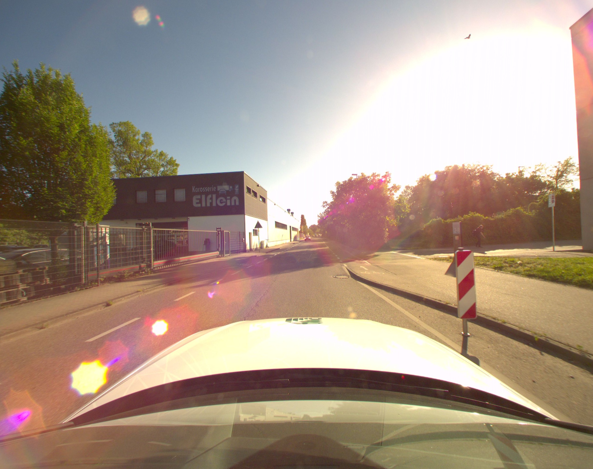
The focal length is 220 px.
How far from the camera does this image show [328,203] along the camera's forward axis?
85.1ft

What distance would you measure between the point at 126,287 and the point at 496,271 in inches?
492

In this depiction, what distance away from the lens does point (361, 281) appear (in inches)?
298

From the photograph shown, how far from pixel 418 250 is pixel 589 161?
34.0 feet

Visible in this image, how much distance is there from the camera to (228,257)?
1742cm

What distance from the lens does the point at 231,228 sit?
22866 mm

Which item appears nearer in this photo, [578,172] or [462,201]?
[578,172]

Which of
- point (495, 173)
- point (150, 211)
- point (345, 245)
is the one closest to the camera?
point (150, 211)

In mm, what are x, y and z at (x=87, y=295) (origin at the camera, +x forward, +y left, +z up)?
(6349, 6102, -1764)

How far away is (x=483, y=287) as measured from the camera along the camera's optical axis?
5745 millimetres

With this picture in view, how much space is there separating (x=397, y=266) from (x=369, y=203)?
1258cm

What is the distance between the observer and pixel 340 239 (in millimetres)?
44291

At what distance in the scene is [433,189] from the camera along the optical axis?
5341 cm

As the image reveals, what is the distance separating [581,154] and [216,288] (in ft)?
59.5

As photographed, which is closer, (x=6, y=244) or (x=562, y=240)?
(x=6, y=244)

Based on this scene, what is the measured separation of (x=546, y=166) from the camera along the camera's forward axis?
46.5m

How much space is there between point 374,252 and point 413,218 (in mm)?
52150

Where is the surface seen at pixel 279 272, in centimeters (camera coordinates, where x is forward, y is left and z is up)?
(961, 91, -167)

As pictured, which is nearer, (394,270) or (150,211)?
(394,270)

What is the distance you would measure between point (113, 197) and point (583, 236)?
21.5 m

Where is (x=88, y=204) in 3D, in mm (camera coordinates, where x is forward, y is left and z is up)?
(7076, 6768, 913)

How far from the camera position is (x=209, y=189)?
75.4ft

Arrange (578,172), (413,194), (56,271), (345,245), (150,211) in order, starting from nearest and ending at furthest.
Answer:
(56,271)
(578,172)
(150,211)
(345,245)
(413,194)
